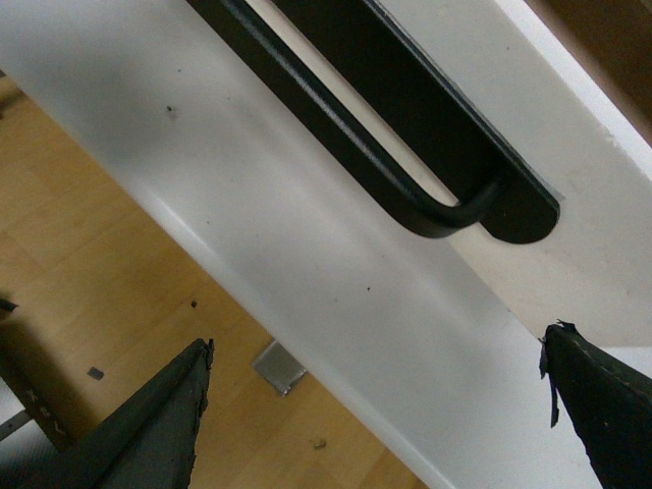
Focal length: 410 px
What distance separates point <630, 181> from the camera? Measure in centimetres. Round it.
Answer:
11 centimetres
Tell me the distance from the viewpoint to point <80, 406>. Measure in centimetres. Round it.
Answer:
88 centimetres
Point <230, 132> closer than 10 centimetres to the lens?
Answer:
No
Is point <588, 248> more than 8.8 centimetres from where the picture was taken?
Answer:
Yes
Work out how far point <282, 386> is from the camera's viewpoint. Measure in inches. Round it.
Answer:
41 inches
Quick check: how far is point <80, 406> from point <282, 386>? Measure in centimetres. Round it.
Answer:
45 centimetres
